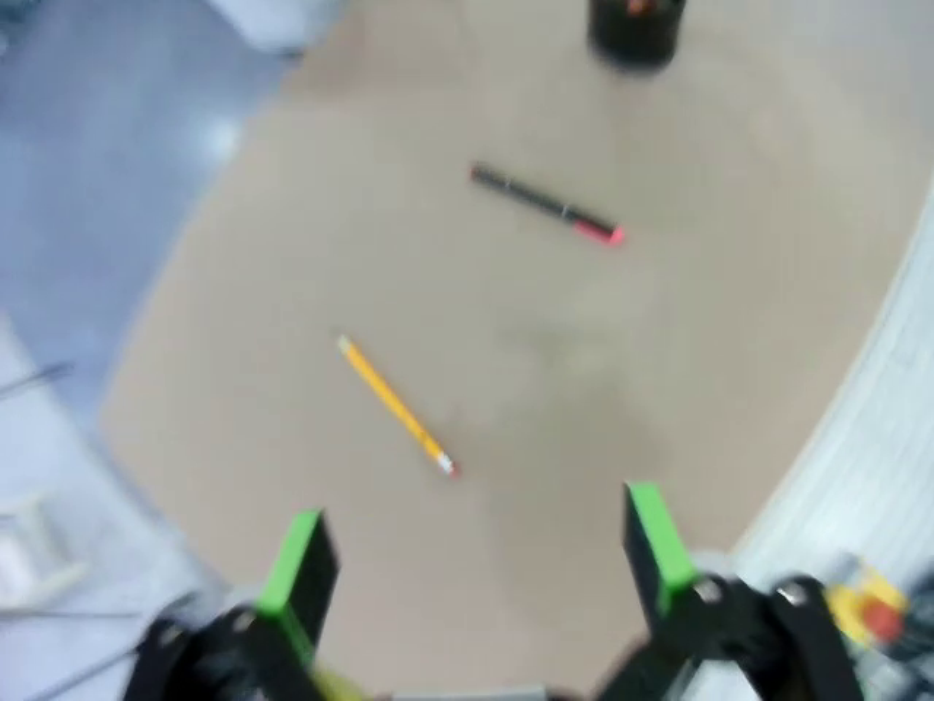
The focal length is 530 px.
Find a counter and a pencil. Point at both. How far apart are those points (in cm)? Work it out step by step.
Counter: at (701, 336), depth ≈ 39.1 cm
Pencil: at (396, 405), depth ≈ 43.3 cm
Difference in the image plane ≈ 24.9 cm
Depth difference = 43.3 − 39.1 = 4.2 cm
Straight-line distance = √(difference in the image plane² + depth difference²) = √(24.9² + 4.2²) = 25.3 cm
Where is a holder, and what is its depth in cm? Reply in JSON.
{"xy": [637, 29], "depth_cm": 33.7}
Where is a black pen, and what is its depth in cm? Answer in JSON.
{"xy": [547, 203], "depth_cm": 40.7}
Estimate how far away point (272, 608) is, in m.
0.10
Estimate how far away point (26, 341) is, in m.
1.78
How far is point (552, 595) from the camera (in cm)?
41.4
